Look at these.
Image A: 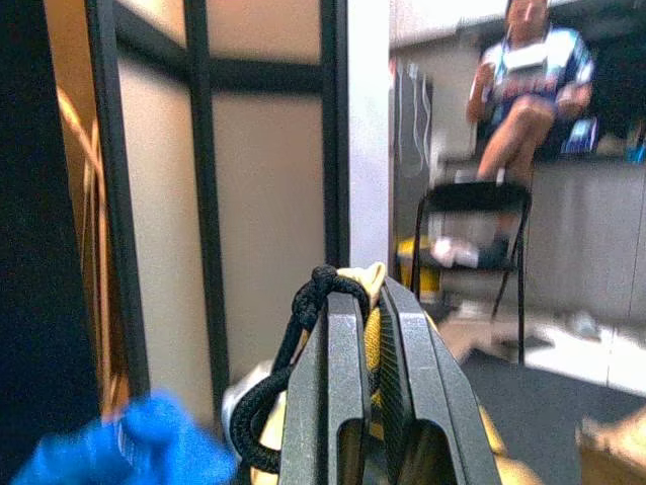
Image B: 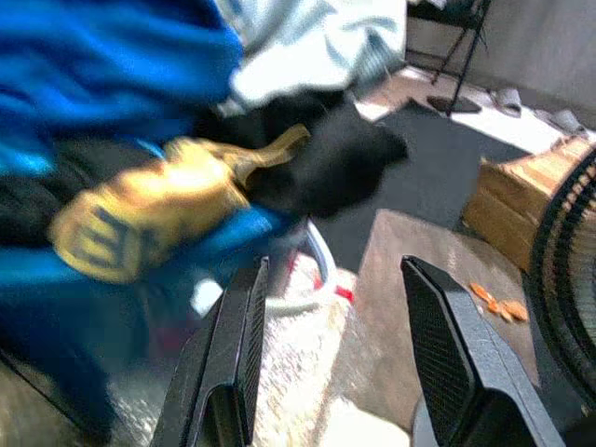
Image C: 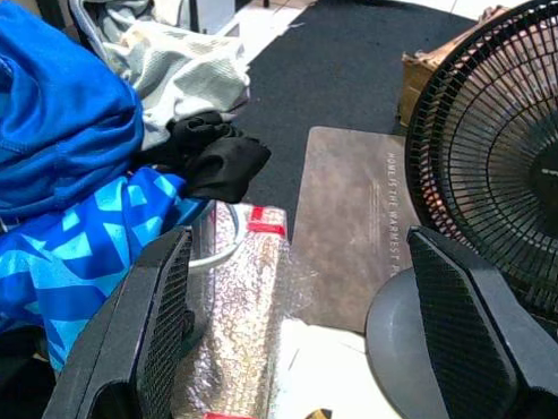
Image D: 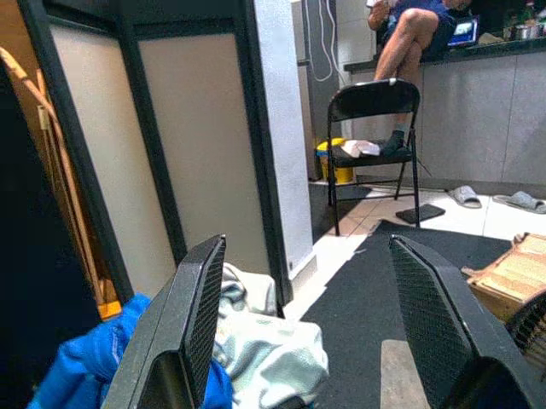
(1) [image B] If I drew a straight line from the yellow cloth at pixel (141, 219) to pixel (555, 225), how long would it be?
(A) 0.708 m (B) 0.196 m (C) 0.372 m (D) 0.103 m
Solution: (C) 0.372 m
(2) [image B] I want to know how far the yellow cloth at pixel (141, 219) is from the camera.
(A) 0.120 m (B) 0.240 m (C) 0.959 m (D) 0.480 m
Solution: (A) 0.120 m
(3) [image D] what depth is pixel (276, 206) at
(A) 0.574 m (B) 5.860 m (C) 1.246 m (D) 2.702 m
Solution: (C) 1.246 m
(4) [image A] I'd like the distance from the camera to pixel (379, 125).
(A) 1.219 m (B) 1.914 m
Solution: (A) 1.219 m
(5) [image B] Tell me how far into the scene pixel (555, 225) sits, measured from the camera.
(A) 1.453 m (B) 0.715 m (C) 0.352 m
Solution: (C) 0.352 m
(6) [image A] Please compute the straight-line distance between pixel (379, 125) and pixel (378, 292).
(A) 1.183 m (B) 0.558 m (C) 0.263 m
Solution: (A) 1.183 m
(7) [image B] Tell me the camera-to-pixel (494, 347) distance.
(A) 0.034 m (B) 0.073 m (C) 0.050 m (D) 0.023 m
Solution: (B) 0.073 m
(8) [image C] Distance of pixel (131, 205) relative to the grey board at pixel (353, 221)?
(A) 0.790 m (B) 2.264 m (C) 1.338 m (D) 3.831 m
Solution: (A) 0.790 m
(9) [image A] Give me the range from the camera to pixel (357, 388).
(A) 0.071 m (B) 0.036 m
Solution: (A) 0.071 m
